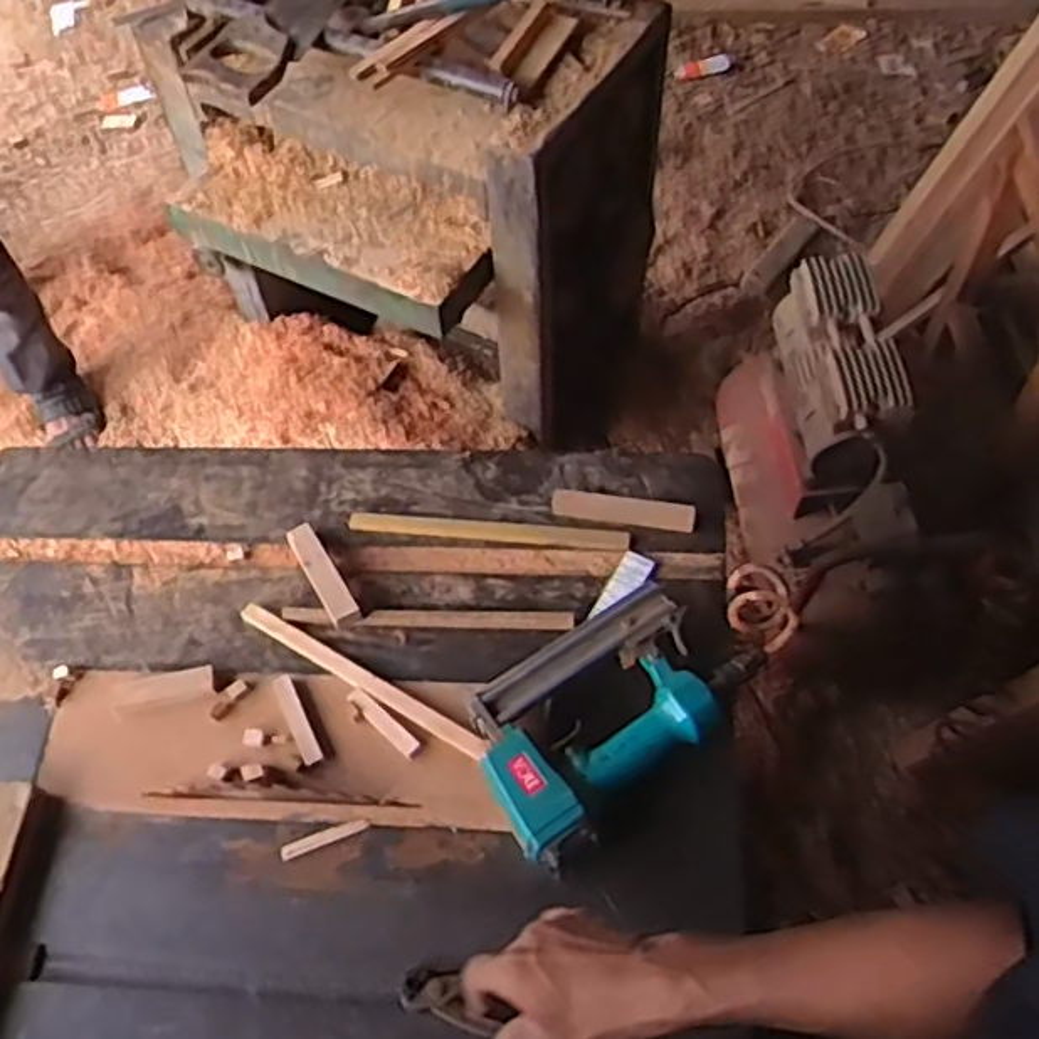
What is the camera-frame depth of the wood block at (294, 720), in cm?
84.4
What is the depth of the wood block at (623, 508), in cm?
92.0
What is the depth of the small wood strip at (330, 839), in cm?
78.9
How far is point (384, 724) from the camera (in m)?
0.83
